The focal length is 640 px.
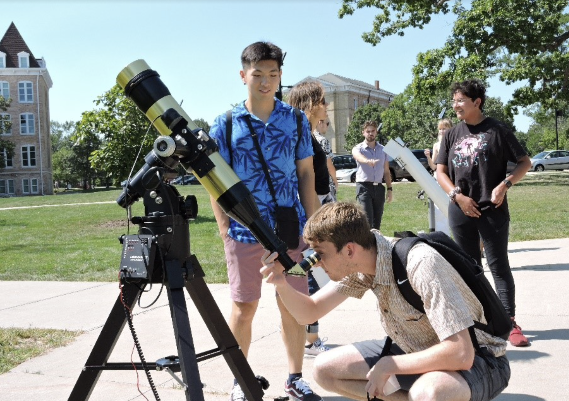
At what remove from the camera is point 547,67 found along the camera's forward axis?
25609mm

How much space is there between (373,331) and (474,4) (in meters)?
22.2

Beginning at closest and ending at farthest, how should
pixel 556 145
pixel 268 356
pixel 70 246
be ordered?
pixel 268 356, pixel 70 246, pixel 556 145

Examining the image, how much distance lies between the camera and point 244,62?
384cm

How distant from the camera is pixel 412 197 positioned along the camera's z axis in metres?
22.5

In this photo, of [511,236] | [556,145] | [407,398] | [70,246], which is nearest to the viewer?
[407,398]

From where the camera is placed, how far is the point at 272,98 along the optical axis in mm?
3828

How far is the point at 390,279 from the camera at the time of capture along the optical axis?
9.09 ft

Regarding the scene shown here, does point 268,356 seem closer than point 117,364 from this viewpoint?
No

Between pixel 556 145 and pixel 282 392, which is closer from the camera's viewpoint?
pixel 282 392

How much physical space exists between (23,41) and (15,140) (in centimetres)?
1153

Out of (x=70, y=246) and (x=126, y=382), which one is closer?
(x=126, y=382)

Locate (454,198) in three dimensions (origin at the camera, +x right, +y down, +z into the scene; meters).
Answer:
(1.34, -0.02, 5.04)

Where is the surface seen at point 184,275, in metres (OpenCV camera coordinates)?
(-0.44, 0.33, 2.81)

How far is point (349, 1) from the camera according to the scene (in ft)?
86.5

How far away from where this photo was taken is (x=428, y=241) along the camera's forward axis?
2.77 meters

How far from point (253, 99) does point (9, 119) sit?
66.6 metres

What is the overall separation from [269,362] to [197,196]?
80.6 feet

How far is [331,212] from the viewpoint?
275 cm

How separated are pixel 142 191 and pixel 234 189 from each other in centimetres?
39

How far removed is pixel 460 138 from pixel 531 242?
5769 millimetres

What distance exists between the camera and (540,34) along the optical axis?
78.9ft

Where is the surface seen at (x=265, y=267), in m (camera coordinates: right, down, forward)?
(-0.08, 0.29, 2.81)
